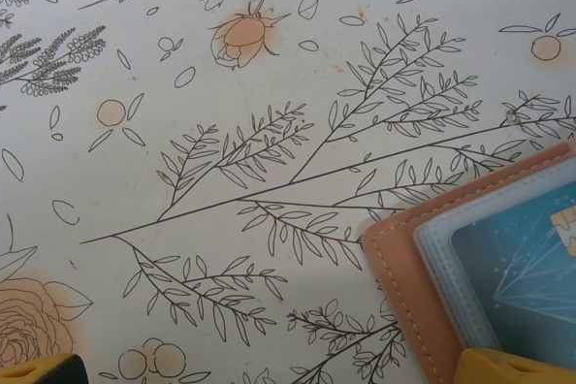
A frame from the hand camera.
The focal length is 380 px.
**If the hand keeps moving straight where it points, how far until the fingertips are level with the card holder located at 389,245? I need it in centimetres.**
2.4 cm

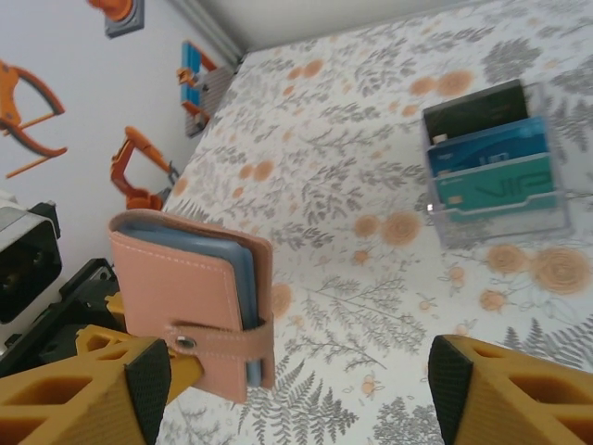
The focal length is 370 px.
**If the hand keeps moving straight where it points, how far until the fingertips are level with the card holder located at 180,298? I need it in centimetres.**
6.4 cm

